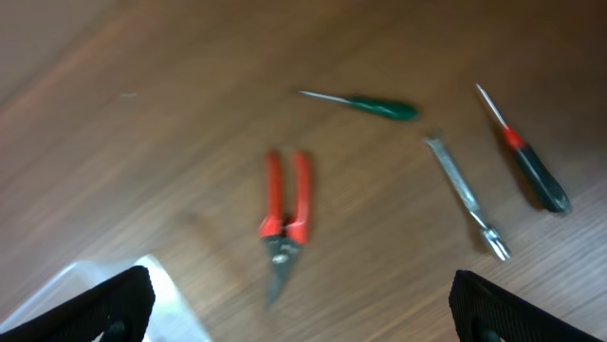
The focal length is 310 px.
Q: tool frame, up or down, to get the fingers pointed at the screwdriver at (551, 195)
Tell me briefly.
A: The gripper should go down.
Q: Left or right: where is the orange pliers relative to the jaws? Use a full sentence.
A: In the photo, the orange pliers are found to the left of the gripper.
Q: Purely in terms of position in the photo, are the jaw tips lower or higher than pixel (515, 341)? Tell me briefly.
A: The jaw tips are higher in the photo.
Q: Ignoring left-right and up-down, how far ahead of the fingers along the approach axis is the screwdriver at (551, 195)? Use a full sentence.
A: In the pointing direction, the distance still to close between the jaws and the screwdriver at (551, 195) is 19.3 cm.
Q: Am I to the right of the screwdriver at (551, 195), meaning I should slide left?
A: No.
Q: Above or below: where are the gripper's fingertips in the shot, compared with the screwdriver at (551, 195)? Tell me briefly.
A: In the shot, the gripper's fingertips are below the screwdriver at (551, 195).
